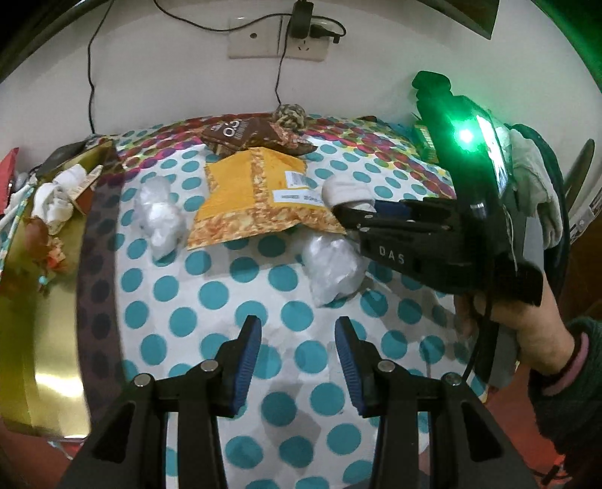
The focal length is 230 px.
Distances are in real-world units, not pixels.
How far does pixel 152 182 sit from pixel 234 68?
28.7 cm

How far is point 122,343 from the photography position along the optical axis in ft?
0.438

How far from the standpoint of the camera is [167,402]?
0.061m

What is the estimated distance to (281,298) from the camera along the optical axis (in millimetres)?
174

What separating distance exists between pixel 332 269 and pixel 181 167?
23.5cm

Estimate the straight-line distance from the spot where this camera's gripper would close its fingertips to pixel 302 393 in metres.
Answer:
0.055

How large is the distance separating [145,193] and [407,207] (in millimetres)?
233

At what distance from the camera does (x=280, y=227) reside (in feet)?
0.519

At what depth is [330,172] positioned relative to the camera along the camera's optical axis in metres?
0.273

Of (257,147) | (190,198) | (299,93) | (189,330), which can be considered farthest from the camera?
(299,93)

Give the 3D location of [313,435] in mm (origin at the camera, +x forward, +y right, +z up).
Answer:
(119, 11, -116)

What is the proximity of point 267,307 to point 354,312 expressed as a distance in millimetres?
68

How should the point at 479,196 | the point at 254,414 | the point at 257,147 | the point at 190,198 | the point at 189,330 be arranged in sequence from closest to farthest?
the point at 479,196
the point at 254,414
the point at 189,330
the point at 257,147
the point at 190,198

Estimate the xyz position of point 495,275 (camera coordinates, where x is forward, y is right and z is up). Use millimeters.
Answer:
(84, 100, -8)

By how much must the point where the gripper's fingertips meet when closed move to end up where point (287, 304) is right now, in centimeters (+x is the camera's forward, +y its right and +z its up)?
(4.1, -0.7, 0.1)

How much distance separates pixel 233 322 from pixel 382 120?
19.34 inches

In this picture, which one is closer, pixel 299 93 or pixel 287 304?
pixel 287 304

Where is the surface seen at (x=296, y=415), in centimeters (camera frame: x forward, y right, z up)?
(12.6, 0.0, -10.2)

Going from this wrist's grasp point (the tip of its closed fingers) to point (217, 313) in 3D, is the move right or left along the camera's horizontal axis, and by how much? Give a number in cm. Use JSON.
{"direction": "left", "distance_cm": 5.9}

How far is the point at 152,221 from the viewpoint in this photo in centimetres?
16.1

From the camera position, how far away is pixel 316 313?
0.170 metres

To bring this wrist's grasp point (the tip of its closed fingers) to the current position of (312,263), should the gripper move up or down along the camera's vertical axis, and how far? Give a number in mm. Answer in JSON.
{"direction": "up", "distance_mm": 32}

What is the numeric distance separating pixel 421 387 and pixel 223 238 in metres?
0.142

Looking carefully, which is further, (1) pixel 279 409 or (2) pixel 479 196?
(1) pixel 279 409

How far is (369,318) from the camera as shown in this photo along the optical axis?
0.562ft

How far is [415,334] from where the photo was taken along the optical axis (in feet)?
0.544

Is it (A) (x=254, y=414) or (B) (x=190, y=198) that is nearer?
(A) (x=254, y=414)
